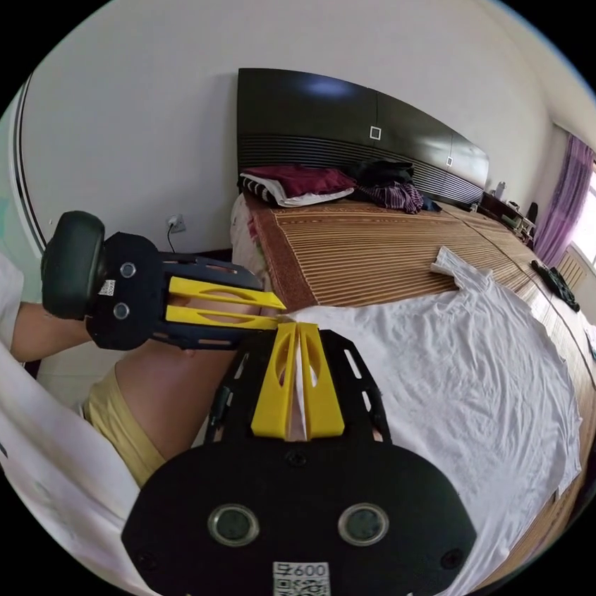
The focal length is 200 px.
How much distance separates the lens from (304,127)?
95.5cm

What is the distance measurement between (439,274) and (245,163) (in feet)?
3.93

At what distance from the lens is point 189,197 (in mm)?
1178

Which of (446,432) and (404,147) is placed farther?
(404,147)

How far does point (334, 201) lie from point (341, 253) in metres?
0.46

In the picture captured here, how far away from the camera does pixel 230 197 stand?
49.93 inches

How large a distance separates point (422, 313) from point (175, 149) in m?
1.56

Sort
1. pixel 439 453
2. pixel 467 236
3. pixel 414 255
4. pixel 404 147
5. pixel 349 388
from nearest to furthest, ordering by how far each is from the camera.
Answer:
pixel 349 388
pixel 439 453
pixel 414 255
pixel 467 236
pixel 404 147

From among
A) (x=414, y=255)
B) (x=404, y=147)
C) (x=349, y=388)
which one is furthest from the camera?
(x=404, y=147)

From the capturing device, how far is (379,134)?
104.6 centimetres

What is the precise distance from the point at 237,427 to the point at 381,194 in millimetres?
1112

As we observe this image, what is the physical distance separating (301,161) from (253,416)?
1.38 meters

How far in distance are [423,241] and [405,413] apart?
0.66 meters

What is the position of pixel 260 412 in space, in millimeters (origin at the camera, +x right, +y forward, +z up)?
(-13, 62, -40)

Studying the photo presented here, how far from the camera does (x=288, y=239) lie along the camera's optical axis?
575mm

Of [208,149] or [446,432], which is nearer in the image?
[446,432]

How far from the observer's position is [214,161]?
106.0 cm

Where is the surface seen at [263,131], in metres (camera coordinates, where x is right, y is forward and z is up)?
(-0.208, 0.928, 0.991)

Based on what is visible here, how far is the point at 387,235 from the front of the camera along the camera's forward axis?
0.66m

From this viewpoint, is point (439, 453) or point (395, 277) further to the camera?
point (395, 277)

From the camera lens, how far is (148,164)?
915 millimetres

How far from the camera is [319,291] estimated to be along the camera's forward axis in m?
0.43

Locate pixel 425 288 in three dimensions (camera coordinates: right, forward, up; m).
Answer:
(0.345, 0.472, 0.027)
